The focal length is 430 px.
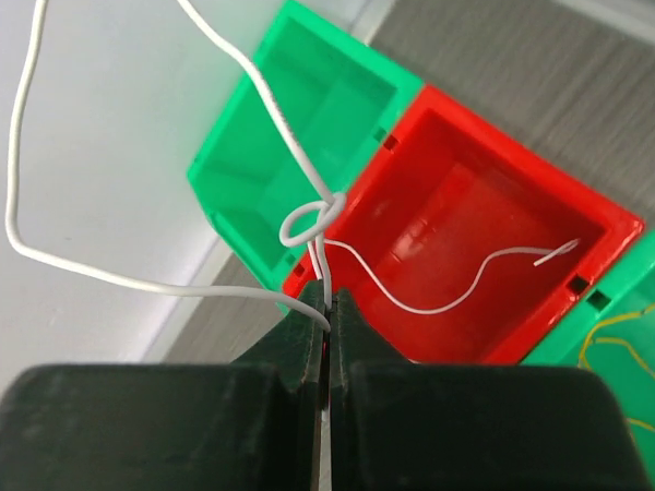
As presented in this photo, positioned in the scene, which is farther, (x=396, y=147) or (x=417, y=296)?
(x=417, y=296)

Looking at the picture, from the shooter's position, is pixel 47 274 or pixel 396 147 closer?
pixel 396 147

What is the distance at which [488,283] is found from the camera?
267mm

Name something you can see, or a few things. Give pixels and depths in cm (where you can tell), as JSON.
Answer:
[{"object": "red bin", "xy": [391, 164], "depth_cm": 23.0}, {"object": "end green bin", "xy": [345, 67], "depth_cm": 26.5}, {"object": "white cable", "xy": [320, 258]}]

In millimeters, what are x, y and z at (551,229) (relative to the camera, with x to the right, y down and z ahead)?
(132, -9, 247)

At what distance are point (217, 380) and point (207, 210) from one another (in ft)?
1.04

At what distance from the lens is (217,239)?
409 millimetres

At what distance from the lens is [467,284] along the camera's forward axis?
27.4 cm

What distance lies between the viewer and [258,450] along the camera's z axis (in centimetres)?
3.7

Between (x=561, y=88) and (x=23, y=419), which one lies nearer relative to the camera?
(x=23, y=419)

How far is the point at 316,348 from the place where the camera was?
0.09 meters

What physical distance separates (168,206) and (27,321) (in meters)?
0.14

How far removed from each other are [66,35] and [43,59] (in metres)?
0.02

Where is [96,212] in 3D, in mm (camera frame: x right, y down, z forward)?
(-171, -25, 317)

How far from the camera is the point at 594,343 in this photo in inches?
9.07

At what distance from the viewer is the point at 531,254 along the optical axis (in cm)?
25.5

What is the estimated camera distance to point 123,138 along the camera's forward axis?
0.29m

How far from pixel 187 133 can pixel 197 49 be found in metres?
0.06
